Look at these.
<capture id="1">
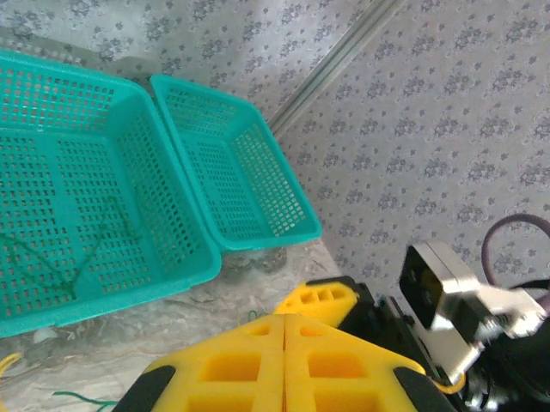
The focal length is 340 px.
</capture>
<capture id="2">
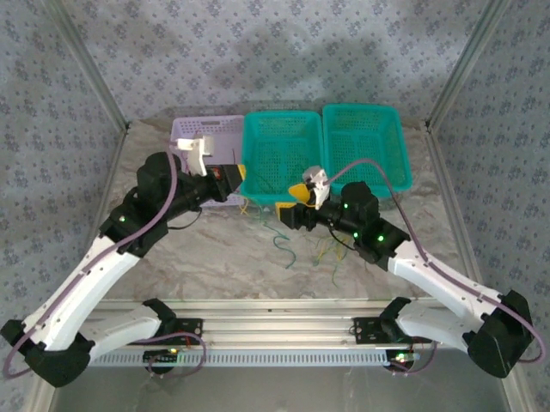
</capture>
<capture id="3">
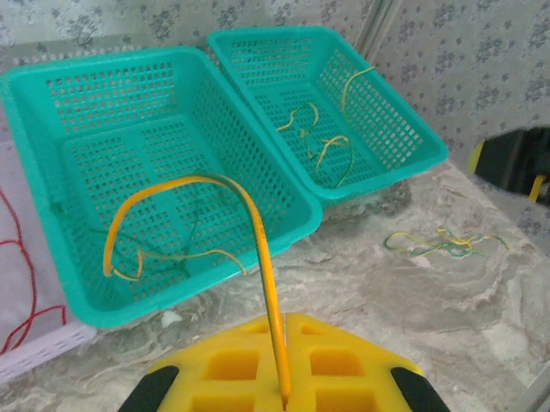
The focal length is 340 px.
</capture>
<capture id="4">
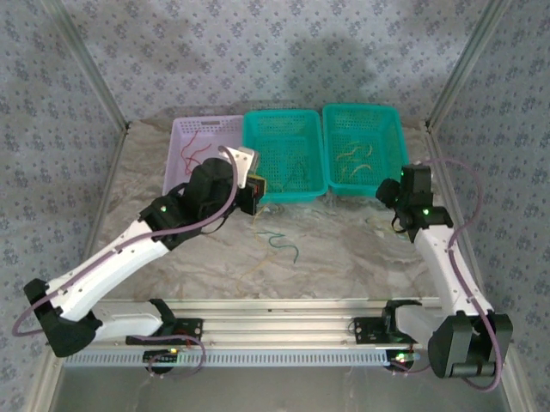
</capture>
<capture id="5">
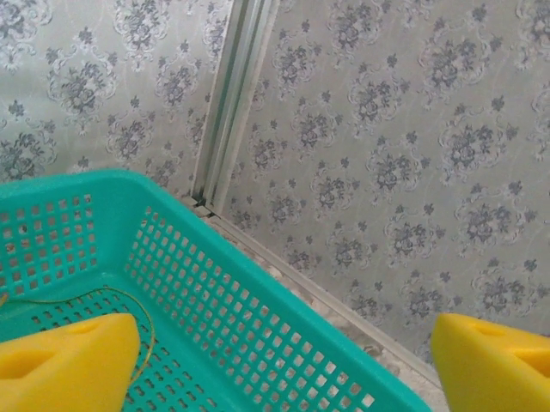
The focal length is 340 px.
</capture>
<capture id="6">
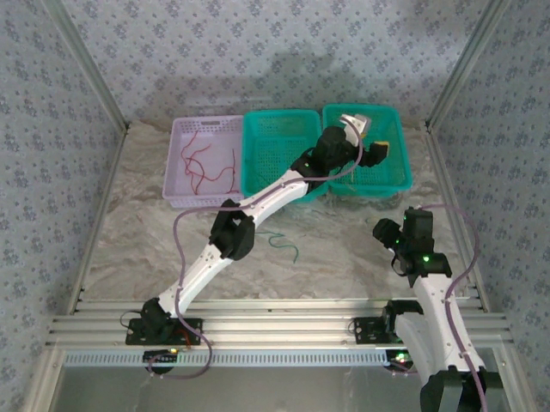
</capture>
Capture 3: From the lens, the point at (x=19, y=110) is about 37 cm away.
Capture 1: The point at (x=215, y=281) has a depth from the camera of 56 cm.
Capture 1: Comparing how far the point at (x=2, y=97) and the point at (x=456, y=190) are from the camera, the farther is the point at (x=456, y=190).
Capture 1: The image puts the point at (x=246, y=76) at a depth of 77 cm.
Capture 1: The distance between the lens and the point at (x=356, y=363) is 7 cm.
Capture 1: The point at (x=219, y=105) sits 70 cm from the camera.
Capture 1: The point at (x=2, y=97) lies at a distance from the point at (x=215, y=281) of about 39 cm.
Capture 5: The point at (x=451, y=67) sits 34 cm from the camera.
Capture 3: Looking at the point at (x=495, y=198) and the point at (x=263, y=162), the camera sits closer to the point at (x=263, y=162).
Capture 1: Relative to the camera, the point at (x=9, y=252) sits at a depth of 39 cm.
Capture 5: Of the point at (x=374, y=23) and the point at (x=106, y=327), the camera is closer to the point at (x=106, y=327).
